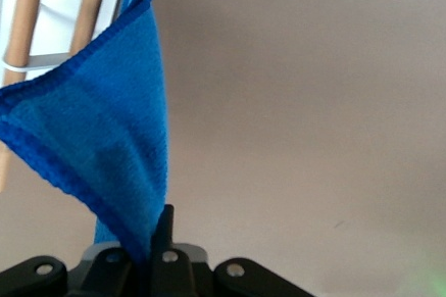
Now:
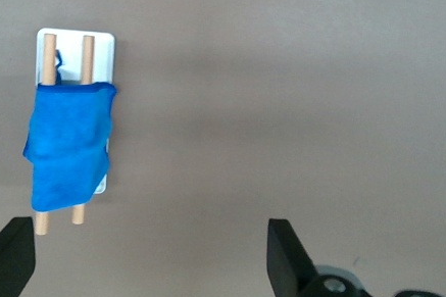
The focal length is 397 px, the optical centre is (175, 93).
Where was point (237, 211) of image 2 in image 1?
[238, 162]
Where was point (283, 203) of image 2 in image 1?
[291, 161]
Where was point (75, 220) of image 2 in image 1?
hidden
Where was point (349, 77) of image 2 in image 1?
[425, 34]
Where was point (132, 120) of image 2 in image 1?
hidden
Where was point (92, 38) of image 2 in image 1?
out of view
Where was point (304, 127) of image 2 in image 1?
[349, 83]
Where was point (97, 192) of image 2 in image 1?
hidden
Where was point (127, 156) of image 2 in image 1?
hidden
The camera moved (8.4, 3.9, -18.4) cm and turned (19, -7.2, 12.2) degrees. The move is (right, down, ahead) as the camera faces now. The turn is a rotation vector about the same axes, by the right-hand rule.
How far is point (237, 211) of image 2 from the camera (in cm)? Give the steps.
In image 1: (238, 162)
Lens distortion: small
With the camera's turn undone = (238, 162) rotated by (-19, 7.2, -12.2) degrees = (332, 292)
Disparity in x = 332 - 237 = 95 px
Pixels from centre = 332 - 175 = 157 px
Depth = (focal length * move right - pixels from centre * move ahead) / disparity = (397 * 8.4 - 157 * (-18.4)) / 95 = (3334.8 - (-2888.8)) / 95 = 6223.6 / 95 = 65.5 cm
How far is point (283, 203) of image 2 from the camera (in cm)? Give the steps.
In image 1: (291, 161)
Lens distortion: small
With the camera's turn undone = (291, 161) rotated by (-19, 7.2, -12.2) degrees = (394, 279)
Disparity in x = 394 - 283 = 111 px
Pixels from centre = 394 - 175 = 219 px
Depth = (focal length * move right - pixels from centre * move ahead) / disparity = (397 * 8.4 - 219 * (-18.4)) / 111 = (3334.8 - (-4029.6)) / 111 = 7364.4 / 111 = 66.3 cm
